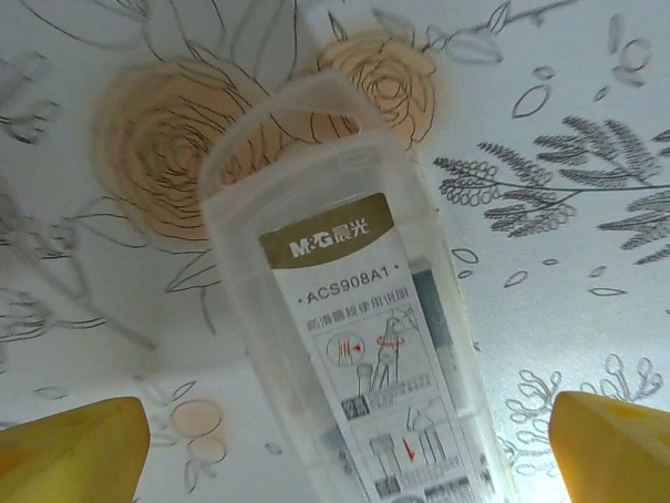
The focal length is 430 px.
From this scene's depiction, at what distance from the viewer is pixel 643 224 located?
0.100 meters

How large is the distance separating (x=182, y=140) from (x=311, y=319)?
0.047 m

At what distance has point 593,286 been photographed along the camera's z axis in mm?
104

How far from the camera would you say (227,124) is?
9.1 cm

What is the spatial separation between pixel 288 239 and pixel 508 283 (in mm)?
57

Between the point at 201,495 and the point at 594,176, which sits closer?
the point at 594,176

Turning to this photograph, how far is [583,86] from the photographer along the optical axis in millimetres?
91

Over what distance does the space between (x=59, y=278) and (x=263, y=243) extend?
54 millimetres

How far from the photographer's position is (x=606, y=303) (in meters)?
0.105

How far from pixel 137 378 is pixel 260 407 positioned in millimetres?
31

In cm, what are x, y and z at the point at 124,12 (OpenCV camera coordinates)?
(-4.1, -4.7, 8.4)

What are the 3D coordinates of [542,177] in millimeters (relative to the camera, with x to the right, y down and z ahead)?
(47, -17, 96)

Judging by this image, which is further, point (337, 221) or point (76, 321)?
point (76, 321)

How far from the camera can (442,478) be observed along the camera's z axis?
9.4cm

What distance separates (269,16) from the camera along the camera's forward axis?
0.280 ft

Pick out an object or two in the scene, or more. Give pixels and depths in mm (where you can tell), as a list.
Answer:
- clear case [352, 275]
- worktop [607, 98]: 92 mm

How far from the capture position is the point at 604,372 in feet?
0.363
